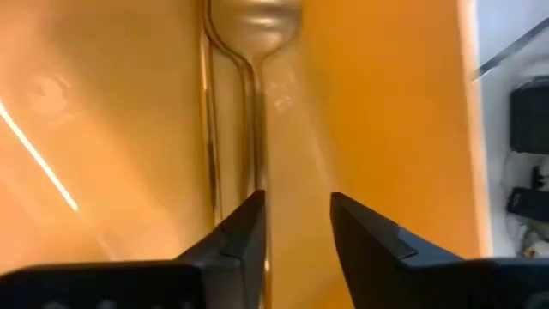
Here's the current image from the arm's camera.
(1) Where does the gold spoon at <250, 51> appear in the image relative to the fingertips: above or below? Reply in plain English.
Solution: In the image, the gold spoon at <250, 51> is above the fingertips.
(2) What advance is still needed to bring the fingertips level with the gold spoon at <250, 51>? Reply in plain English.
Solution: Counting only the direction the gripper points, the gold spoon at <250, 51> is ahead of the jaw tips by 4.1 cm.
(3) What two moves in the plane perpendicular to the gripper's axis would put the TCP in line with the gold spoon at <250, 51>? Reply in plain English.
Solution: Depth aside, aligning with the gold spoon at <250, 51> needs a move of 2.4 cm to the left and 5.5 cm up.
